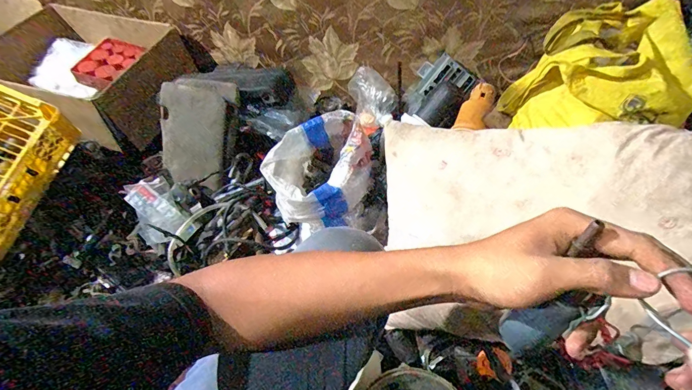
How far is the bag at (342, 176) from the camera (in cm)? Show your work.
Edge pixels: (315, 117), (315, 231)
True size ≈ 24.3 cm
Size in the image = 231 - 117 = 114 px
Focal length ≈ 350 px
Depth = focal length · true size / size in the image = 350 · 24.3 / 114 = 74.6 cm
